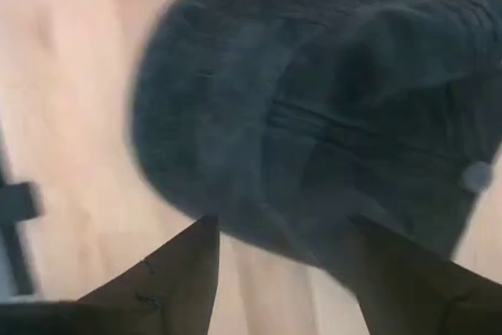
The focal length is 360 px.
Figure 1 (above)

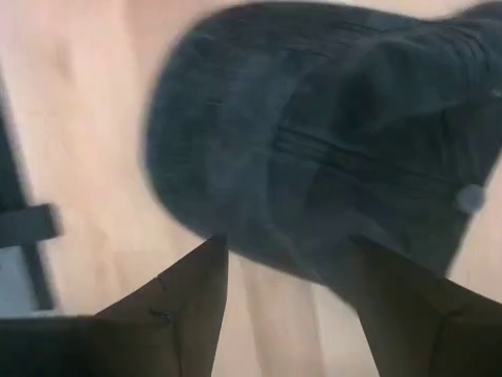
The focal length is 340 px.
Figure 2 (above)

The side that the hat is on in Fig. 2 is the right.
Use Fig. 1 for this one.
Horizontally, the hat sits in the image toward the right.
